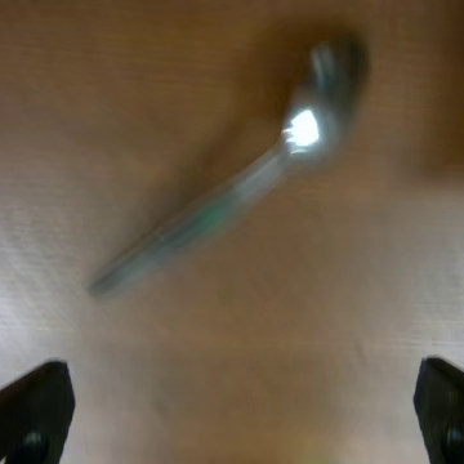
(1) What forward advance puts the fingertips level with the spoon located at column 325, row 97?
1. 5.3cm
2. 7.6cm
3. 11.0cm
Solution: 2. 7.6cm
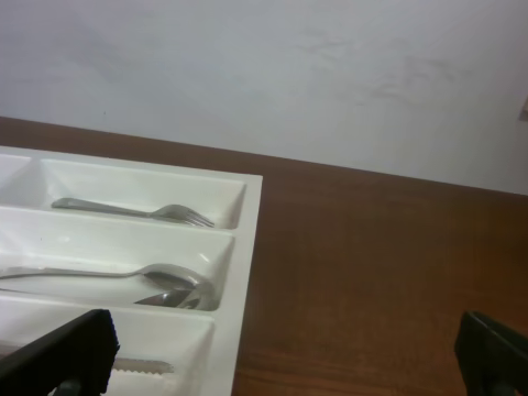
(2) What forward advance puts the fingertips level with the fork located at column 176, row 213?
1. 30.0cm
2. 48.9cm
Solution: 1. 30.0cm
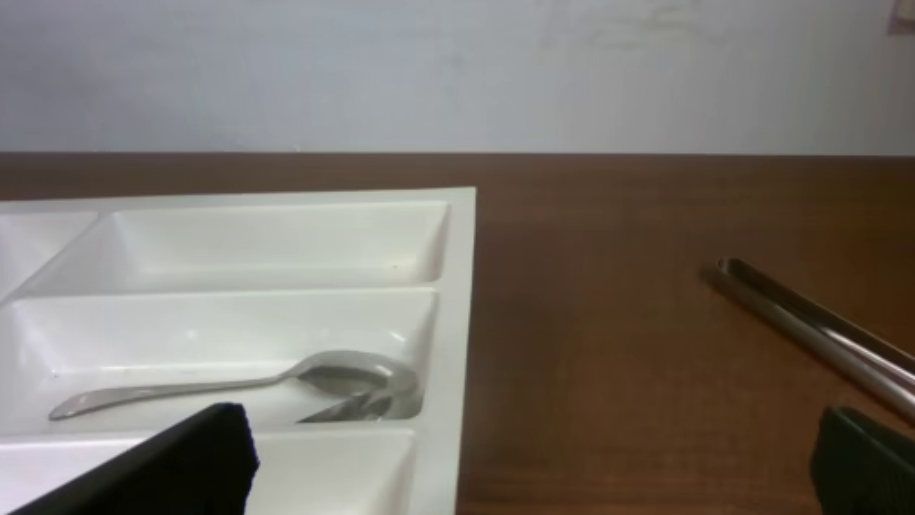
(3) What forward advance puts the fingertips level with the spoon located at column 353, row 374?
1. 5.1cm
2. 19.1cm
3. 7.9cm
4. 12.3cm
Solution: 2. 19.1cm
